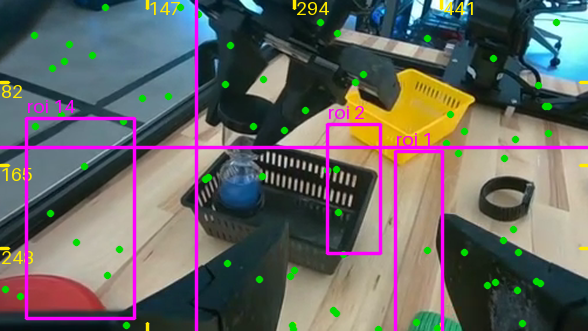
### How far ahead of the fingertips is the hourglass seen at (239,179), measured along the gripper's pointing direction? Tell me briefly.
207 mm from the fingertips.

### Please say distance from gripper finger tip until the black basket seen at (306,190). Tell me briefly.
Looks like 301 mm.

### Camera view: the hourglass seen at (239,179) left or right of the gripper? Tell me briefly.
Left, judging by the image.

